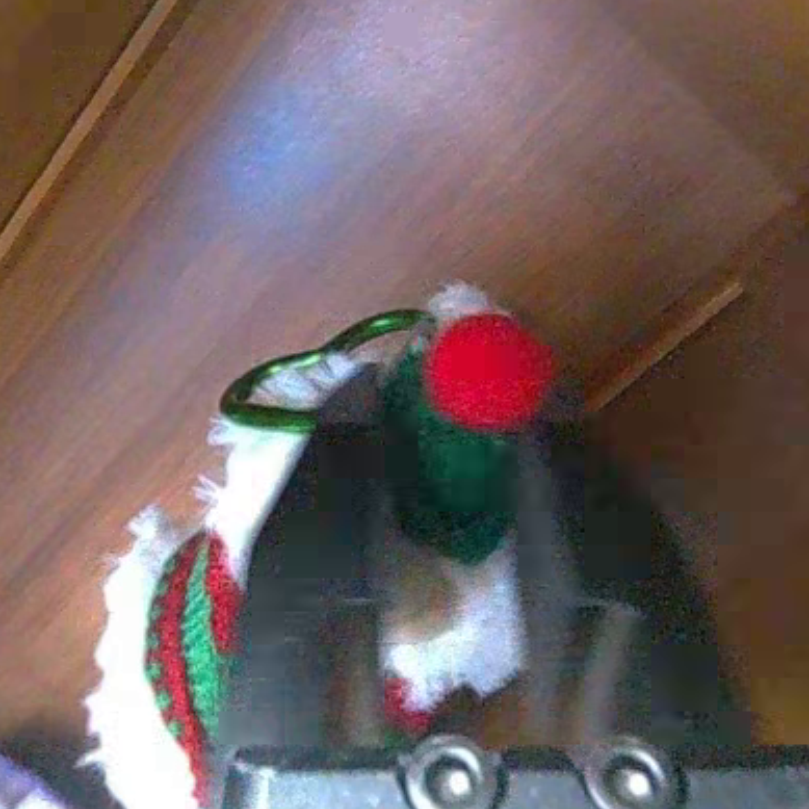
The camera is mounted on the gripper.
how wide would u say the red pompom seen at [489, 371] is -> 1.5 cm
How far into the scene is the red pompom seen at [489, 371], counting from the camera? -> 9.9 cm
